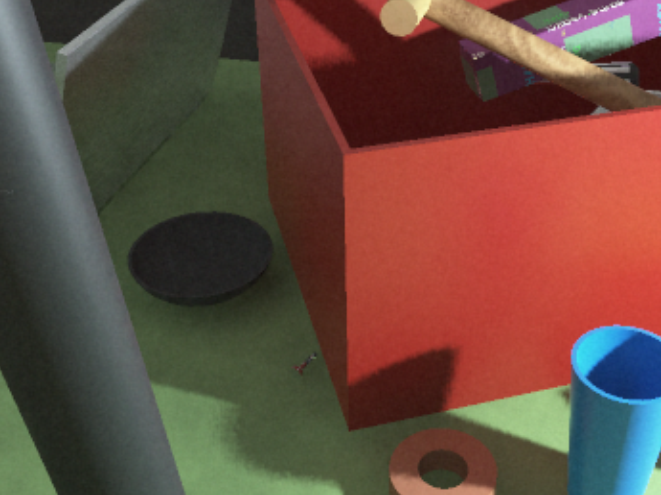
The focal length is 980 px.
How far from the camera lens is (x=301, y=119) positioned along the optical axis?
2.187ft

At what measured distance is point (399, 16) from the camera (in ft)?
2.189

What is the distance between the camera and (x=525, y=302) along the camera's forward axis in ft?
2.129

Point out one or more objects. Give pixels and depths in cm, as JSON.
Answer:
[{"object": "hammer", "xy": [504, 39], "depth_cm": 69.8}, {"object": "box", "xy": [579, 31], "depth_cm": 78.3}]

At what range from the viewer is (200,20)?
0.939 metres

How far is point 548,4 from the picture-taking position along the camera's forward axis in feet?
2.816
